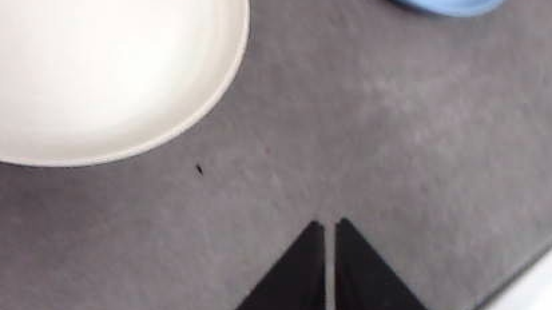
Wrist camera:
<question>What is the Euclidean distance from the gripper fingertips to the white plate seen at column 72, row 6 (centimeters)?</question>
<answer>26 centimeters</answer>
